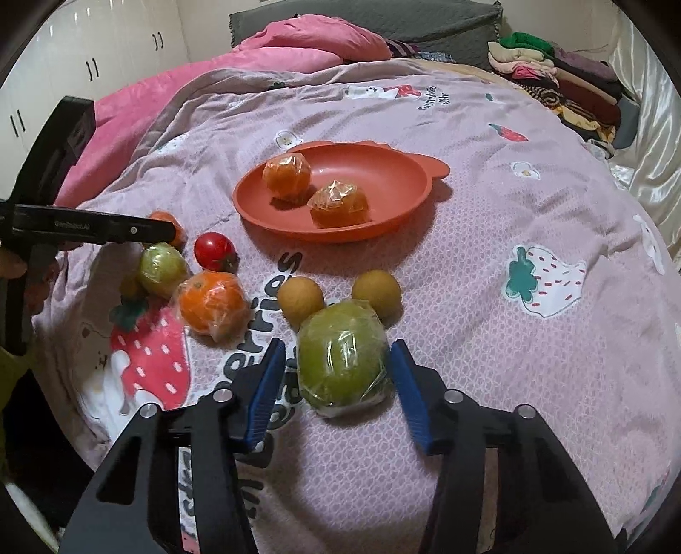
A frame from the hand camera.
Not the length, the width: how wide is the wrapped green fruit in centimeters? Tell me briefly.
Maybe 3.9 centimeters.

nearer the camera? the orange-red plate or the red tomato
Tell me briefly.
The red tomato, it seems.

